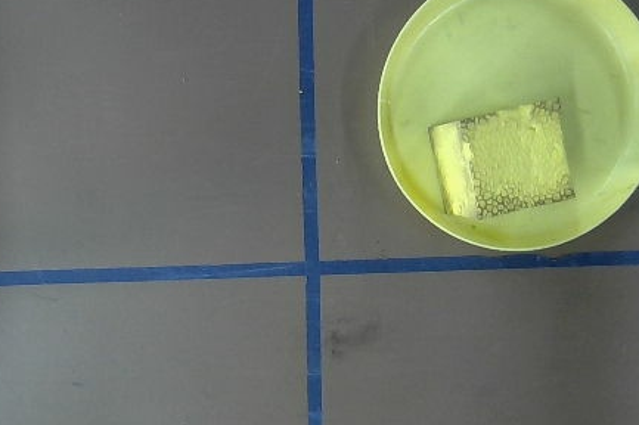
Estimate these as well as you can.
Prompt: Is the yellow block at (503, 158) narrow enough to fit between fingers that open to 1.6 in?
A) Yes
B) No
Response: B

Prompt: Starting from the yellow plate at (436, 58), which way in the image do you go to reach the yellow block at (503, 158): up or down?
A) down
B) up
Response: A

Prompt: which direction does the yellow block at (503, 158) have to move sideways to be centered in the pic?
A) right
B) left
Response: B

